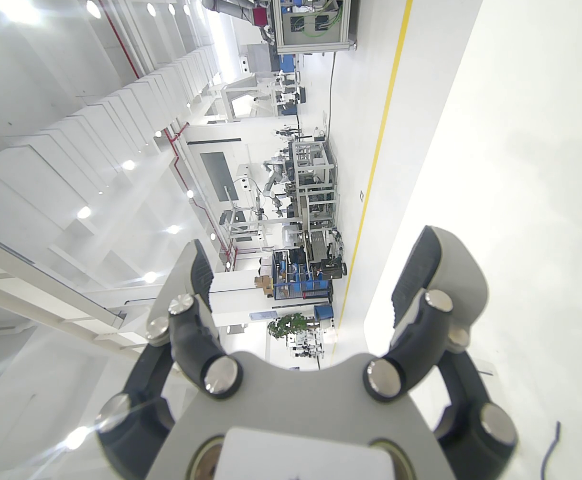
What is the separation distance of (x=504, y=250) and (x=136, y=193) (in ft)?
18.036

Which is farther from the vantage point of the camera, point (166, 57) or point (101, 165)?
point (166, 57)

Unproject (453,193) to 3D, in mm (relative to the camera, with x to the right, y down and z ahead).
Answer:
(228, -66, 278)

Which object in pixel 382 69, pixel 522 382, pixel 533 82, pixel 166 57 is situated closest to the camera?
pixel 533 82

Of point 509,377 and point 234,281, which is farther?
point 234,281

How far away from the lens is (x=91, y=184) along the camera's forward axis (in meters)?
3.532

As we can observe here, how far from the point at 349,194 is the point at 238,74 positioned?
4936 mm

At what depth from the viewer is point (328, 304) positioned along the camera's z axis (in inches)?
239.70

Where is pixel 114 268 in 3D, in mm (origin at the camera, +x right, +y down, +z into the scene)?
(-3811, 586, 4968)

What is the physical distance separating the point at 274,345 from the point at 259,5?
25.263ft

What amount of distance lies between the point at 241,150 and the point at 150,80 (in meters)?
2.400

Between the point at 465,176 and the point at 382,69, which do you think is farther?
the point at 382,69

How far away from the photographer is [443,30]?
105.1cm

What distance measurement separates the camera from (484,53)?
0.206 metres

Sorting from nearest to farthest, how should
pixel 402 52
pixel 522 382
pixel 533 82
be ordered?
pixel 533 82 → pixel 522 382 → pixel 402 52

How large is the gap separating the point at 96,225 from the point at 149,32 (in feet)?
13.310

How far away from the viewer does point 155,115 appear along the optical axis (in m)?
4.222

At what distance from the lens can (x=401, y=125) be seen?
159.5cm

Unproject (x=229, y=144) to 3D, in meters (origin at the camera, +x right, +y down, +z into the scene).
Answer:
(-1.726, -2.727, 5.987)

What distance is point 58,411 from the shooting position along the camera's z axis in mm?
4144

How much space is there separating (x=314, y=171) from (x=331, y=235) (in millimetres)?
1526

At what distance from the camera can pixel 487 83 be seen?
20.8 cm

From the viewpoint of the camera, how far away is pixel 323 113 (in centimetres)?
415.9
